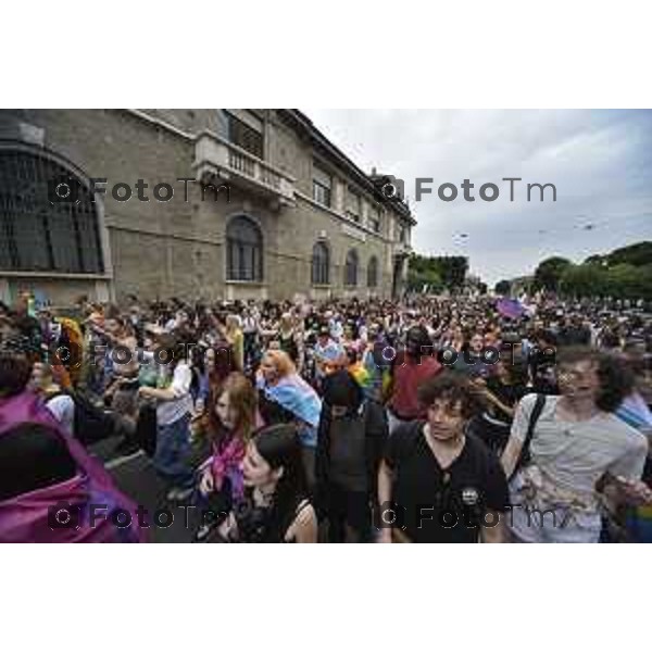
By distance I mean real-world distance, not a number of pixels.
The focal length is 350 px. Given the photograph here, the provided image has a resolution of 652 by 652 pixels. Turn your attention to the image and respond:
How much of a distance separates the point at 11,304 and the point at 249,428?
7479 millimetres

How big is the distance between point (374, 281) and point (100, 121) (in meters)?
21.7

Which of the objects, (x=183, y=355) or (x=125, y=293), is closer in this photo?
(x=183, y=355)

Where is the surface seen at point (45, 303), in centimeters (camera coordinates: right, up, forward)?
(-585, 46, 729)

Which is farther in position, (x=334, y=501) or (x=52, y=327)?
(x=52, y=327)

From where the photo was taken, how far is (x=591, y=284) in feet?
127

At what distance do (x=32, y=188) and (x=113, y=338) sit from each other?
217 inches

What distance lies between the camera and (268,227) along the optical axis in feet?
45.6

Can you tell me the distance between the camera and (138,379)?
131 inches

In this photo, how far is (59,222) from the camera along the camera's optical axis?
755cm

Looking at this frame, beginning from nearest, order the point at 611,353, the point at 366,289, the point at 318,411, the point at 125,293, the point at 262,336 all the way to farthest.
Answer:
the point at 611,353 → the point at 318,411 → the point at 262,336 → the point at 125,293 → the point at 366,289

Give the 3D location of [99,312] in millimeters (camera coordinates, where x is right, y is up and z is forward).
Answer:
(-3954, 237, 6109)

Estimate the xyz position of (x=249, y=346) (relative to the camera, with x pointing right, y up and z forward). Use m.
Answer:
(-1.47, -0.39, 6.71)

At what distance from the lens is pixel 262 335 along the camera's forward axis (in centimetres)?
671

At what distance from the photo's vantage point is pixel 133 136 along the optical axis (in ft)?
28.9

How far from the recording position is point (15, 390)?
5.65 feet

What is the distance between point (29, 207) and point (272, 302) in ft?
25.7

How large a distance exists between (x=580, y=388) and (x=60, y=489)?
7.78 ft

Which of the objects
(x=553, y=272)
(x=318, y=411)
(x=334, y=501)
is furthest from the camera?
(x=553, y=272)

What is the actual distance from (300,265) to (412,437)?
15038 millimetres

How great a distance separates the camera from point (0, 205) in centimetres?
664

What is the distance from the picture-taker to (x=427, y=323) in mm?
7930
